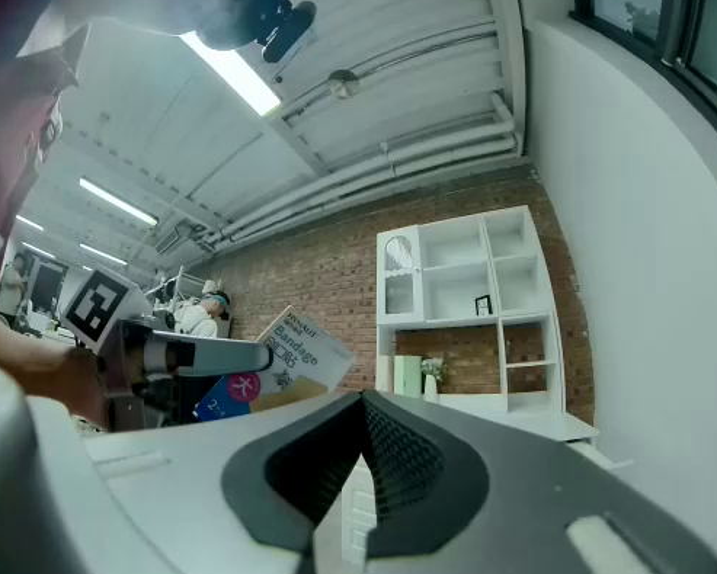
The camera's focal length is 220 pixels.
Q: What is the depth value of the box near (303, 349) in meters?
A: 0.21 meters.
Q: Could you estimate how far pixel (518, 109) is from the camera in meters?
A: 1.13 meters.
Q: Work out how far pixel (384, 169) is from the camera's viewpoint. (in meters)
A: 1.76 meters.
